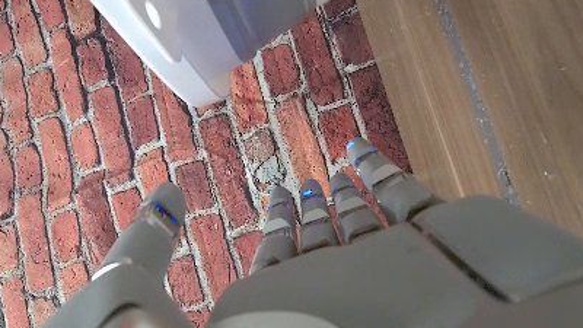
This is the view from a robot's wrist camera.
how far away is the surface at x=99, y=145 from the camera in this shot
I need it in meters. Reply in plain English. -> The depth of the surface at x=99, y=145 is 0.608 m.
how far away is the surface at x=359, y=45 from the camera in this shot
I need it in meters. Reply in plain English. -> The depth of the surface at x=359, y=45 is 0.568 m.
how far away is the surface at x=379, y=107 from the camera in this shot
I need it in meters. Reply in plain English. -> The depth of the surface at x=379, y=107 is 0.554 m.
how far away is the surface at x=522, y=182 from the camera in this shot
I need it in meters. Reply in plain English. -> The depth of the surface at x=522, y=182 is 0.252 m.
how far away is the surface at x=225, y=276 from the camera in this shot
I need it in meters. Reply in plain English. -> The depth of the surface at x=225, y=276 is 0.573 m.
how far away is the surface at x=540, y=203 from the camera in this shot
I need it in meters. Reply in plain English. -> The depth of the surface at x=540, y=203 is 0.240 m.
